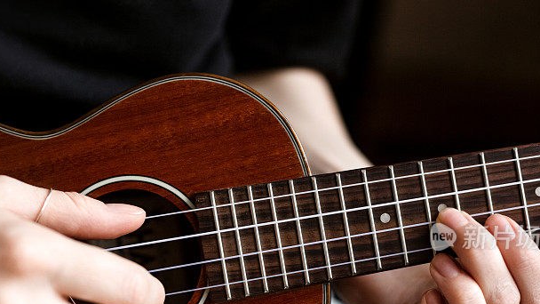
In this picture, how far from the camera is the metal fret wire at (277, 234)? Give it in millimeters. 321 mm
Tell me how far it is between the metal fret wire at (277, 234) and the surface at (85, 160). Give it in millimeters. 94 mm
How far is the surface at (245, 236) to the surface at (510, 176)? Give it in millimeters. 124 mm
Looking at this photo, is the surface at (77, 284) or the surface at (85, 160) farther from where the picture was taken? The surface at (85, 160)
